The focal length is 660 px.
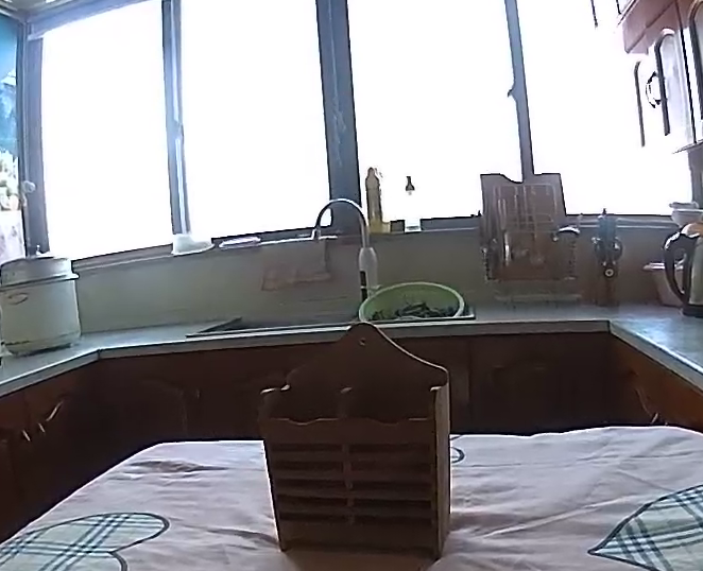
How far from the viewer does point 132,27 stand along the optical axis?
2377mm

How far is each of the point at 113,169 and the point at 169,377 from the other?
3.674 feet

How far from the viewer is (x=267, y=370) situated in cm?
160.4

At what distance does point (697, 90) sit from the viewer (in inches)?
53.59

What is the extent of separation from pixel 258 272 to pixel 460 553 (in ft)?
5.797

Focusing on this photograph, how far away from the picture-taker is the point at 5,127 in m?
2.276

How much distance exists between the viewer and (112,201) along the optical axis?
2412mm

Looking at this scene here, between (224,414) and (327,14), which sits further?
(327,14)

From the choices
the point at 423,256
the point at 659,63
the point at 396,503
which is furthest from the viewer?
the point at 423,256

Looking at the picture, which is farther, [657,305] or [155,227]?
[155,227]

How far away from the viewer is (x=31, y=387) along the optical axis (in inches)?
55.87

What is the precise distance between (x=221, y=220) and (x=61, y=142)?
2.599ft

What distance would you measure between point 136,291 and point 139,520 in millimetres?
1788

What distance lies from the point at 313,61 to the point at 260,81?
20.3cm

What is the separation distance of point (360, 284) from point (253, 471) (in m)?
1.354

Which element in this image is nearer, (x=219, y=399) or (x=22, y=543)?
(x=22, y=543)

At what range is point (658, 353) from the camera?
1.046 metres

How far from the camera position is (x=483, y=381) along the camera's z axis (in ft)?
4.971

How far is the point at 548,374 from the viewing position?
1.482 metres

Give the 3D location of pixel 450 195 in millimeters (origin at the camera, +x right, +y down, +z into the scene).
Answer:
(329, -309, 2186)

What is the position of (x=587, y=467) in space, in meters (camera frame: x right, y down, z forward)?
(0.238, 0.175, 0.606)

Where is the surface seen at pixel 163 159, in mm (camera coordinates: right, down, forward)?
(-698, -494, 2373)

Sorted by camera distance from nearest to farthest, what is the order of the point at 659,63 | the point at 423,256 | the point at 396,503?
the point at 396,503, the point at 659,63, the point at 423,256
